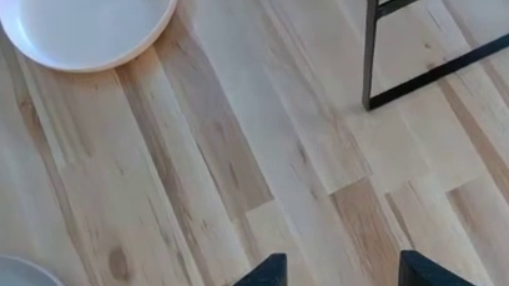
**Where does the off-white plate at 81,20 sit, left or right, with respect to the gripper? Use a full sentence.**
To center on the off-white plate at 81,20, the arm must translate left.

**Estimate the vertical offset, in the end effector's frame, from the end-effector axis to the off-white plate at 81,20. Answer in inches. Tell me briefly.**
It's 3.3 in up.

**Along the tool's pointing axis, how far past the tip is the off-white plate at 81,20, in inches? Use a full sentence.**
The axial distance from the jaws to the off-white plate at 81,20 is 13.8 in.

